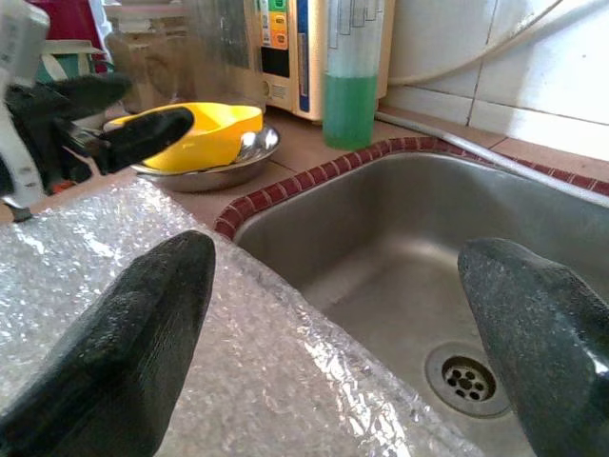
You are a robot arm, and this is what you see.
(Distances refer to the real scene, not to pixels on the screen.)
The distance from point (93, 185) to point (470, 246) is 36.7 centimetres.
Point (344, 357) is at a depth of 16.9 centimetres.
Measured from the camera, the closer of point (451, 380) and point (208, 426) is point (208, 426).
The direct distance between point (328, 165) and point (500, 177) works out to 18.5 centimetres.
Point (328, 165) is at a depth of 40.8 centimetres.
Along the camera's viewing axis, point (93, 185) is 36.6 centimetres out.
